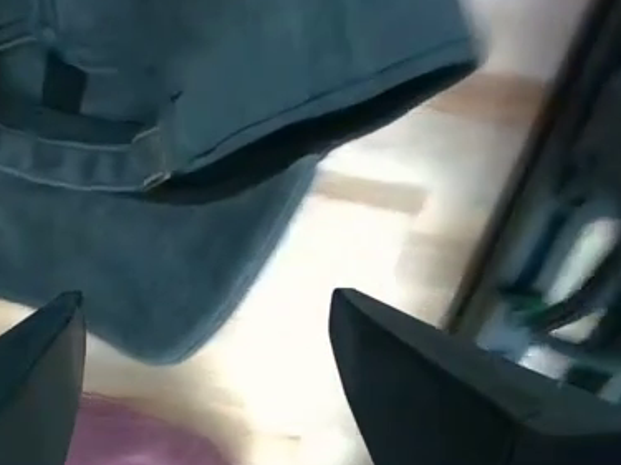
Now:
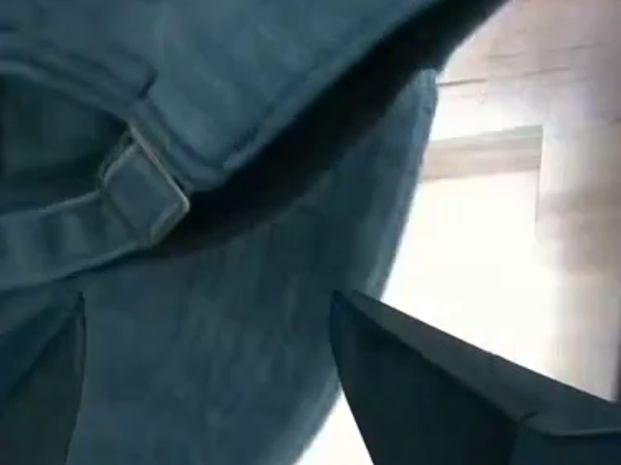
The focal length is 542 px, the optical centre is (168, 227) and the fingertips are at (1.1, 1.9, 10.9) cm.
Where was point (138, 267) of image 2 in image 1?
[133, 202]
